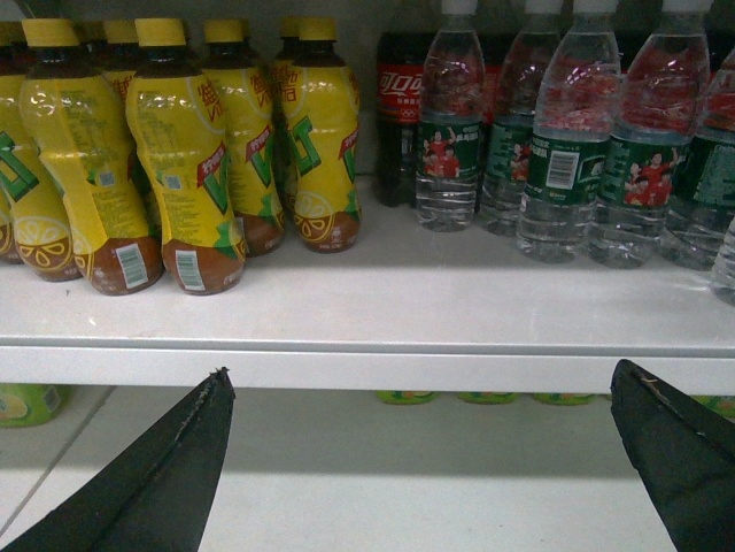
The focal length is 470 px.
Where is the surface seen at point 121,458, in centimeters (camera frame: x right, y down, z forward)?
(-4.1, 2.7, 7.3)

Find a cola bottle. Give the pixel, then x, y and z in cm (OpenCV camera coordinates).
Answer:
[400, 104], at (2.5, -19.4, 49.1)

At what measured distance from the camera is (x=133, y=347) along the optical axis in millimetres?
341

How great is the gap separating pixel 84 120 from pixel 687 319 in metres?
0.472

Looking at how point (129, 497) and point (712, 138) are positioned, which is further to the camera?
point (712, 138)

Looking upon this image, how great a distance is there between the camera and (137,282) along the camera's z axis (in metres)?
0.387

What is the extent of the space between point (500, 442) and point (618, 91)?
0.405 m

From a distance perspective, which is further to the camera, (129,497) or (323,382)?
(323,382)

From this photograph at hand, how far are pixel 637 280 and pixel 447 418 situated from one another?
11.68 inches

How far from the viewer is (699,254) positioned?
417 millimetres

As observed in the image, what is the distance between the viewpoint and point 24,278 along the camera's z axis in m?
0.416

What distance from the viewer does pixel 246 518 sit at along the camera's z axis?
487mm

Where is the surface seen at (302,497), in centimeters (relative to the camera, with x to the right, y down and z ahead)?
(-8.2, 23.3, 50.7)

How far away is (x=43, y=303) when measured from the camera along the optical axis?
381 millimetres

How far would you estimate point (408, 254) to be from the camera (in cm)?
45.7

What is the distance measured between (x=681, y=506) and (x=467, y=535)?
1.457ft

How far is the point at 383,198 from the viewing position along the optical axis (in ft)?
1.863

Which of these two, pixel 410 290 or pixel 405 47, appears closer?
pixel 410 290
